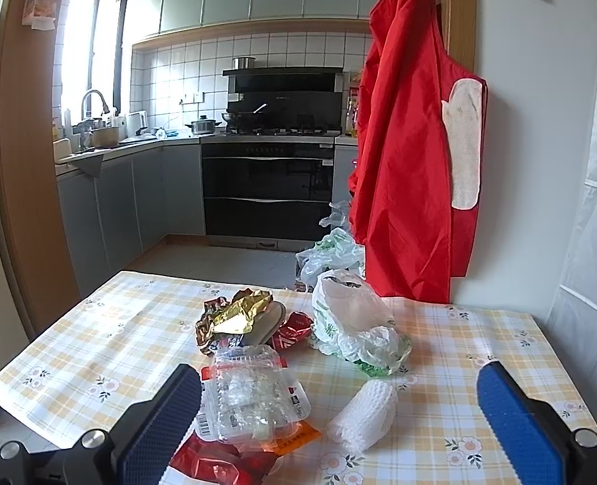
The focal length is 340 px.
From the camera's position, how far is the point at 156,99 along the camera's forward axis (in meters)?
2.736

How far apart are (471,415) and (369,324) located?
10.14 inches

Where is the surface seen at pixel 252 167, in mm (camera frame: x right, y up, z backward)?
(-310, 494, -2240)

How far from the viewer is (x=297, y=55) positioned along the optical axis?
7.962ft

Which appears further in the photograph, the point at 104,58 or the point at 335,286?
the point at 104,58

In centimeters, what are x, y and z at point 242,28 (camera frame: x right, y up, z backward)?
(-47.2, 164.1, -225.8)

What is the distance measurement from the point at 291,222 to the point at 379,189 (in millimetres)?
1602

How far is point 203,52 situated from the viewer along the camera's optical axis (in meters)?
2.530

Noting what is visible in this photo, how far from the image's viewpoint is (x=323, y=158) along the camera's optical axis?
6.990 feet

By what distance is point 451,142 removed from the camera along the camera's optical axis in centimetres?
65.0

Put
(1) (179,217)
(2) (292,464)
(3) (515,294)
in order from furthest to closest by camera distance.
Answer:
(1) (179,217) > (3) (515,294) > (2) (292,464)

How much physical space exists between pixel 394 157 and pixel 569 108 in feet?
1.496

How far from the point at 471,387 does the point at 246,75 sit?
99.54 inches

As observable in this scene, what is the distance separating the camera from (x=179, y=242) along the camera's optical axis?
251.0 cm

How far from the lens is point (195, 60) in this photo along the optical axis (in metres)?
2.562

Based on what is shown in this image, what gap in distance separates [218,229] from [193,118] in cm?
106.2

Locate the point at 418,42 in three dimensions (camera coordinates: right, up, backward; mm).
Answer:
(250, 451, -639)

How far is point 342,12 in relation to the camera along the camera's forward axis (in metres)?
1.973

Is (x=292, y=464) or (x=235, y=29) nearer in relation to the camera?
(x=292, y=464)

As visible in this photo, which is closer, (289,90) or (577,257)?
(577,257)

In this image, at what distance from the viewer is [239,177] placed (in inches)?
89.84

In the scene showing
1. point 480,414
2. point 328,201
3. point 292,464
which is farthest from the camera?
point 328,201

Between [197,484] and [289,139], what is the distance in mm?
1987
